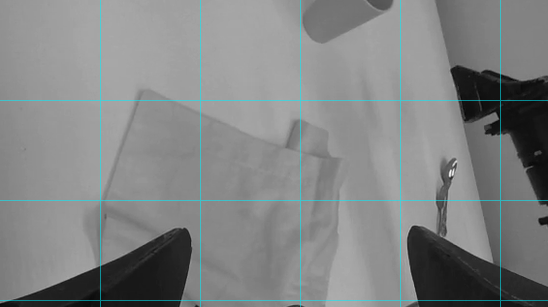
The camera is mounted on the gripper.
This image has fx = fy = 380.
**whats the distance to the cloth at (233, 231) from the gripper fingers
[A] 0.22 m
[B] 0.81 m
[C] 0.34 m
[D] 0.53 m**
[C]

